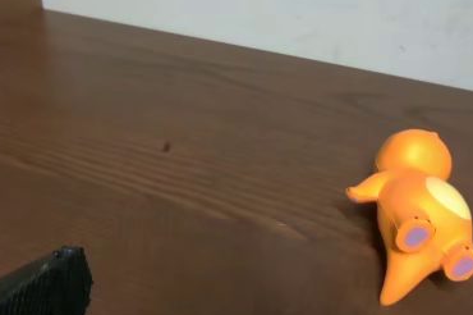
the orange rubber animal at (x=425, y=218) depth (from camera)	26.8 cm.
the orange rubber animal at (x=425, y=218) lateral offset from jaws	Right by 9.5 cm.
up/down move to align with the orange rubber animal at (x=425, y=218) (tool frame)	Down by 10.1 cm.
